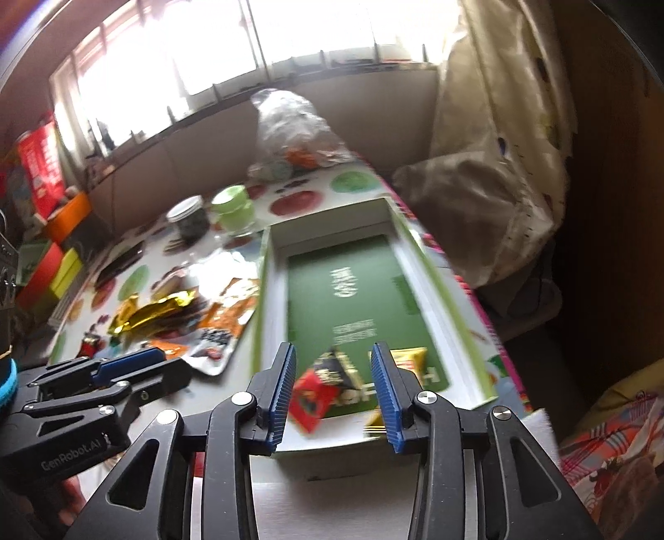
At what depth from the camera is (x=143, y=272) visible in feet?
1.234

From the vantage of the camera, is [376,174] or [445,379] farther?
[376,174]

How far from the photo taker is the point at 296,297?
0.249 meters

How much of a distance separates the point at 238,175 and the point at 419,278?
0.562 m

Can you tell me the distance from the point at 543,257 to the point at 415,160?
0.429m

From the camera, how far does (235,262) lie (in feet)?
1.054

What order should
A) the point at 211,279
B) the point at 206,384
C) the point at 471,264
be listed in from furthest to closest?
the point at 471,264 > the point at 211,279 > the point at 206,384

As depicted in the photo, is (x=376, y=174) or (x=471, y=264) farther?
(x=471, y=264)

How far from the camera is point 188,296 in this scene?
276mm

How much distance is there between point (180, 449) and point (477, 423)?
3.75 inches

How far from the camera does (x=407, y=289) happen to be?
223 millimetres

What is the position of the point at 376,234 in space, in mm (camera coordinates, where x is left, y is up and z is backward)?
(-52, 56, -290)

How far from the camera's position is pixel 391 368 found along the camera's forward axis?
0.094 m

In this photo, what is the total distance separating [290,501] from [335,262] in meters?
0.225

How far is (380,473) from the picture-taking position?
12.3 cm

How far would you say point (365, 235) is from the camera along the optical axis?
0.960ft

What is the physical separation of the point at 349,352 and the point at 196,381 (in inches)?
5.68

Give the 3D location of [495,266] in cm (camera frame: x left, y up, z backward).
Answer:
(-33.7, 3.3, -44.5)

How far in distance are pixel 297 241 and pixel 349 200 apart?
121 mm

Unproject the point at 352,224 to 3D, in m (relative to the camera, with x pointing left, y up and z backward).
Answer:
(-0.025, 0.069, -0.299)

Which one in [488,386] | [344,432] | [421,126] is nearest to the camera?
[488,386]

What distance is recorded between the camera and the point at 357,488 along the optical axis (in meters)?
0.119

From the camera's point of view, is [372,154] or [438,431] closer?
[438,431]
